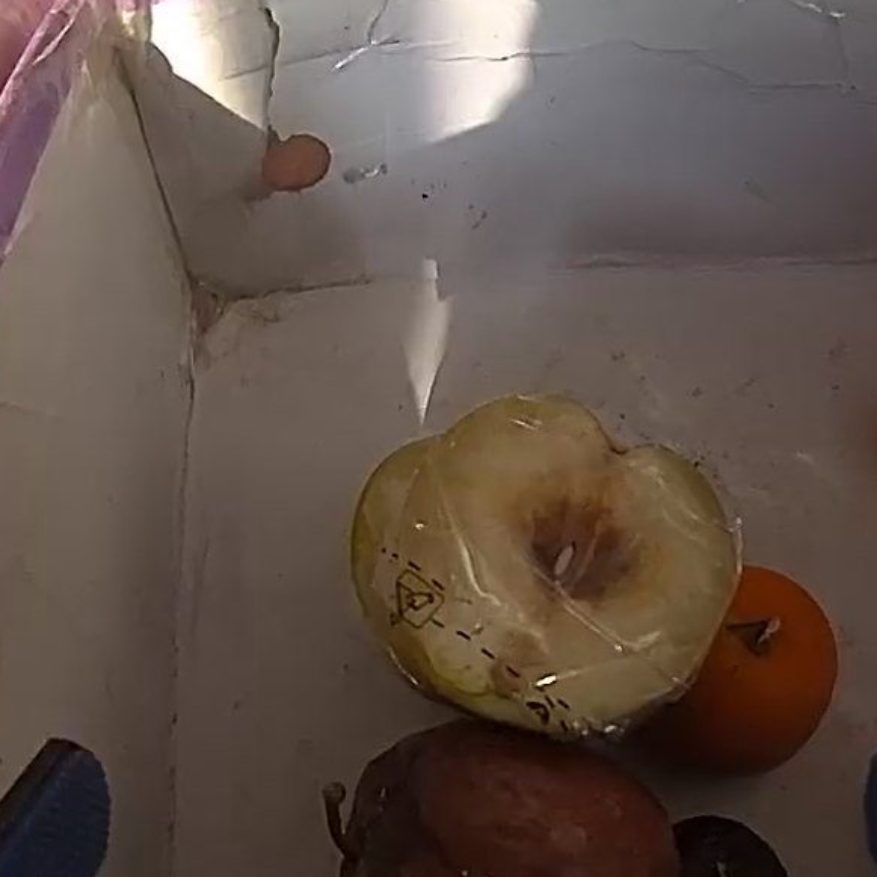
The width of the plastic-wrapped half apple located at (548, 575) is seven centimetres.
